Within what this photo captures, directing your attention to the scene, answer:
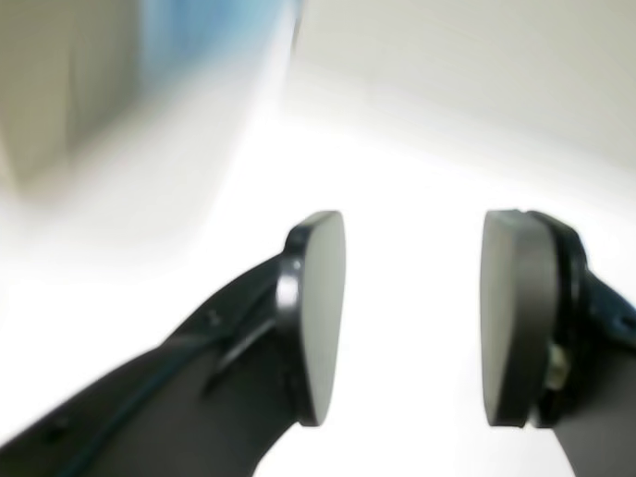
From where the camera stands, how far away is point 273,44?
0.718 meters

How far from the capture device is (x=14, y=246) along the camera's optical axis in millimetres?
471

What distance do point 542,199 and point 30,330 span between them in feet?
1.857

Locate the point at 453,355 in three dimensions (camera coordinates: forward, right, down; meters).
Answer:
(0.461, 0.129, 0.112)

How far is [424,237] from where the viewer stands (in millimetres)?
553

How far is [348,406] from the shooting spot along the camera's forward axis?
1.361 feet

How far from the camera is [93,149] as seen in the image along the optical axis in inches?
21.62

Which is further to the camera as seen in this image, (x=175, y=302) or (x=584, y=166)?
(x=584, y=166)

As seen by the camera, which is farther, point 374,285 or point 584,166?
point 584,166

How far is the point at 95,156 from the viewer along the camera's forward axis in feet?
1.788

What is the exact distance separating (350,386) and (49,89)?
0.367 m

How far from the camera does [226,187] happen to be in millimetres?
549

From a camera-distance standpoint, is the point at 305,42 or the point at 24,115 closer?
the point at 24,115

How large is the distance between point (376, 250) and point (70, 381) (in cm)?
28.2

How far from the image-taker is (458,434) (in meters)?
0.408

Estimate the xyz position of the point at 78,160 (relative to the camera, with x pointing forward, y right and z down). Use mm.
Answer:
(537, -217, -72)

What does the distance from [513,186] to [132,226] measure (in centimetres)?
44.9

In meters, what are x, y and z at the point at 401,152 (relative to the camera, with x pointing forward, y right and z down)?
(0.636, 0.108, -0.108)

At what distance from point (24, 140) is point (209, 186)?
15.0cm

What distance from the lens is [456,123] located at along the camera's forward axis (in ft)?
2.254

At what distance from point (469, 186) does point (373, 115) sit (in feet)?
0.519
